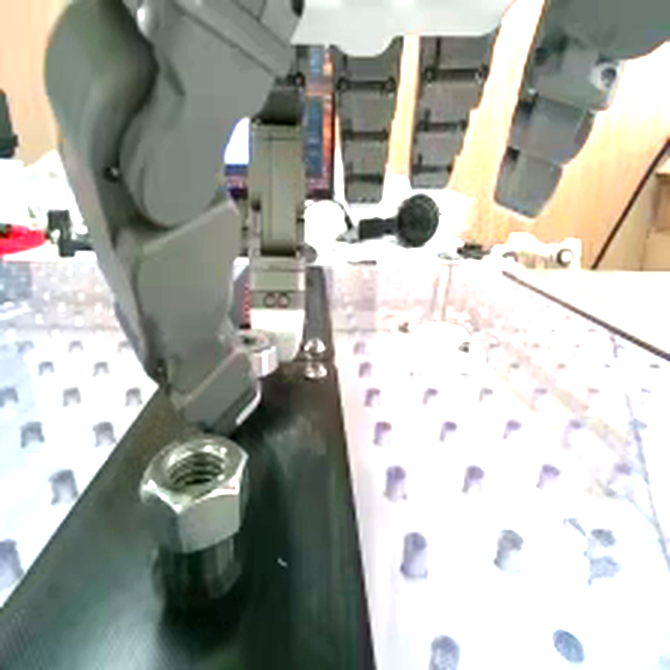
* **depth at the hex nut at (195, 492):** 0.07 metres
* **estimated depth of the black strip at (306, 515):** 0.10 metres
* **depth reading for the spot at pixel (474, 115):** 2.44 metres
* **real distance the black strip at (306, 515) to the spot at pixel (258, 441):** 0.03 metres
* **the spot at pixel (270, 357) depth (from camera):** 0.14 metres
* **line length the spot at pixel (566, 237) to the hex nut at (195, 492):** 3.08 metres
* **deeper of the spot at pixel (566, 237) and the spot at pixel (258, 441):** The spot at pixel (566, 237)
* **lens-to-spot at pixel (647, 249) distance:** 2.76 metres
